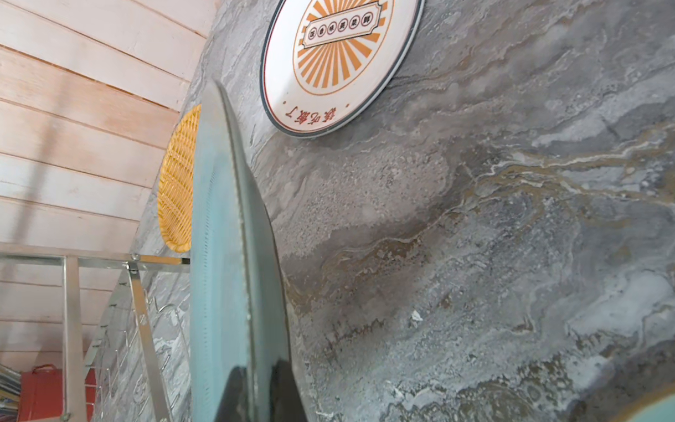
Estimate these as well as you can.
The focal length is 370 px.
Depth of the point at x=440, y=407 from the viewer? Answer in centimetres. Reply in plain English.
The camera is 23.6 cm from the point at x=440, y=407.
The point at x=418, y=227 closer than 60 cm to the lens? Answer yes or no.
yes
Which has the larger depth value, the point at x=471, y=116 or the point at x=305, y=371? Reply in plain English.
The point at x=305, y=371, by depth.
